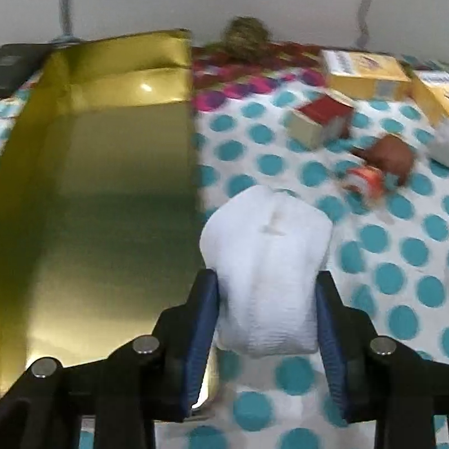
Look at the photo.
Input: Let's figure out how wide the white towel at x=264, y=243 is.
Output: Best guess: 3.9 centimetres.
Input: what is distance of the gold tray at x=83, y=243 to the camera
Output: Its depth is about 21.9 centimetres.
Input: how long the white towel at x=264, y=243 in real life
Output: 5.8 centimetres.
